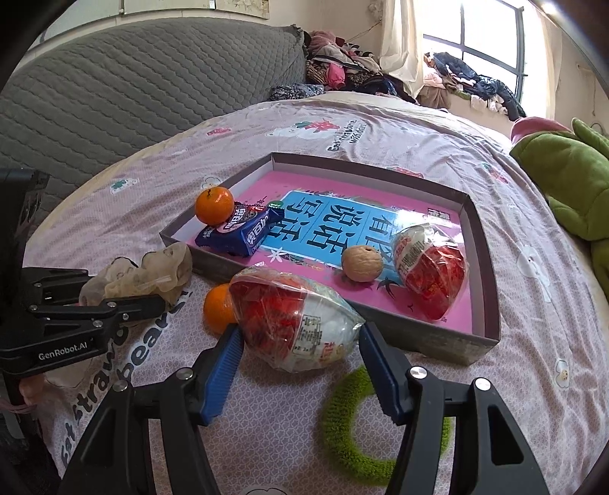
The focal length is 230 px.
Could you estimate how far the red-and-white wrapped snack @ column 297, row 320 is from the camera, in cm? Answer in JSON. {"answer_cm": 10.4}
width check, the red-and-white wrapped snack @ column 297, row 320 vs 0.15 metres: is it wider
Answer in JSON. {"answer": false}
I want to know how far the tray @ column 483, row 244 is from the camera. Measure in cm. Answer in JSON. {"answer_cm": 18.0}
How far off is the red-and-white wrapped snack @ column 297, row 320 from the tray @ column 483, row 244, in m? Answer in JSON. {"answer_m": 0.204}
